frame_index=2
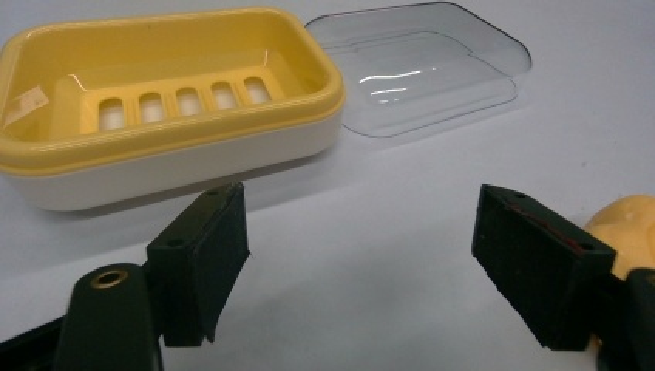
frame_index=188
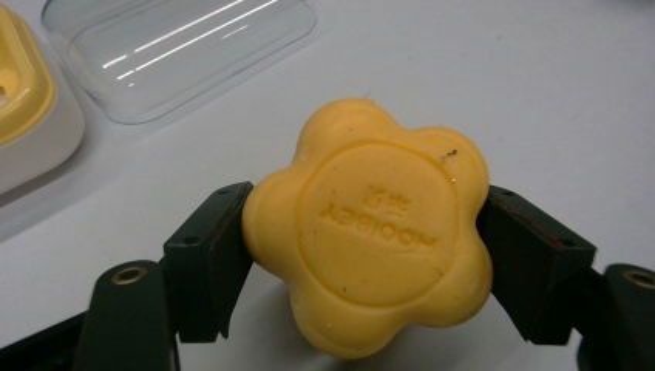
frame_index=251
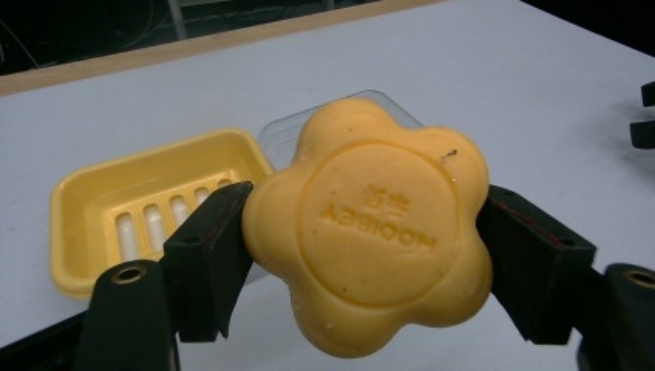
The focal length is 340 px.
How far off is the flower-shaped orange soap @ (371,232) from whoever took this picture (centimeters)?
Looks like 7.6 centimeters.
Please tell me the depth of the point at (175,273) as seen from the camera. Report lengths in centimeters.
Somewhere near 7.0 centimeters.
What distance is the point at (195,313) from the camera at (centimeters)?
Maybe 7.3 centimeters.
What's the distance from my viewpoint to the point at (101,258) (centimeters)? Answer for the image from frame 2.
19.5 centimeters, roughly.
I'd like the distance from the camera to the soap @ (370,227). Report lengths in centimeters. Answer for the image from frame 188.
Around 7.6 centimeters.
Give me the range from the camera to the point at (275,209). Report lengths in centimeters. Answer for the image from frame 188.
It's roughly 7.9 centimeters from the lens.
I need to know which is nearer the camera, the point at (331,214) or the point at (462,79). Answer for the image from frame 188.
It's the point at (331,214).
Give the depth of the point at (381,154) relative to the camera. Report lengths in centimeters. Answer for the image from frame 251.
It's 7.6 centimeters away.
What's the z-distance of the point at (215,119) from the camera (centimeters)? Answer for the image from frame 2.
Roughly 20.1 centimeters from the viewpoint.
